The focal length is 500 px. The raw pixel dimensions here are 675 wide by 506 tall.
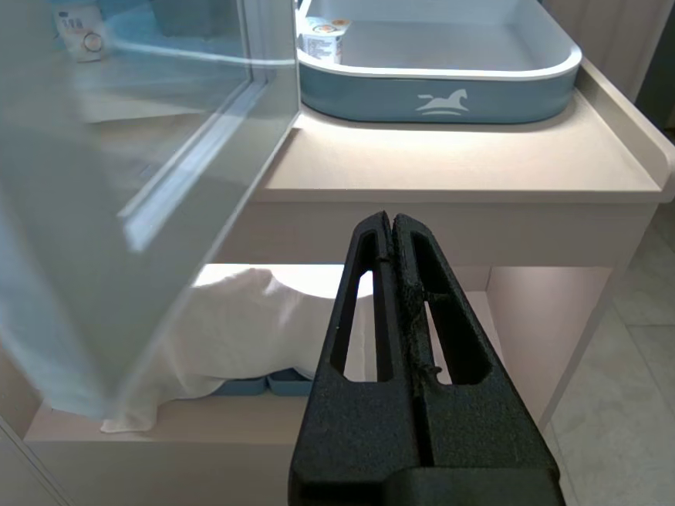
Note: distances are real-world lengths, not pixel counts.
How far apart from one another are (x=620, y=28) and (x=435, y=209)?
833 mm

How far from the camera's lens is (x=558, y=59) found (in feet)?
2.011

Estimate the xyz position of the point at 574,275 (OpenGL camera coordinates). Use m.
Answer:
(0.300, -0.029, -0.635)

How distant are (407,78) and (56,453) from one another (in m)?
0.805

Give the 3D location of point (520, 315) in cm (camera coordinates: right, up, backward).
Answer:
(30.2, -10.3, -83.2)

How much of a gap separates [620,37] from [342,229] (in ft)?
2.914

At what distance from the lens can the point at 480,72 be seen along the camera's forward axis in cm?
52.8

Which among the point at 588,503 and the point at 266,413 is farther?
the point at 588,503

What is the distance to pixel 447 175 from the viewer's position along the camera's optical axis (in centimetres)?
48.3

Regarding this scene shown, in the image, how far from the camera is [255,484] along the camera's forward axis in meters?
0.899

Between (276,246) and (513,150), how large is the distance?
26.2cm

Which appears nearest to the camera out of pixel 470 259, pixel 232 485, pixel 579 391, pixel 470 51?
pixel 470 259

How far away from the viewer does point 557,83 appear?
543 millimetres

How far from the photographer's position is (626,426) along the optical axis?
4.083 ft

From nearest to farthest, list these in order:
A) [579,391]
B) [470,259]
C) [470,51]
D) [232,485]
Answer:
[470,259]
[470,51]
[232,485]
[579,391]

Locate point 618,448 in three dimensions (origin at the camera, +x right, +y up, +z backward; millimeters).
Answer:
(681, -475, -1203)

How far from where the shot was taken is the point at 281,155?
1.679 feet

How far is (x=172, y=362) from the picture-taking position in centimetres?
79.1

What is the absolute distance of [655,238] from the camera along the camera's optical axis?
5.725 ft

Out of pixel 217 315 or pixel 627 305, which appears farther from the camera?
pixel 627 305

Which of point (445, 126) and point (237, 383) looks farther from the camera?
point (237, 383)

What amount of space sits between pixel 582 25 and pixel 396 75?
0.706 meters

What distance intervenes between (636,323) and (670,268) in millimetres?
315
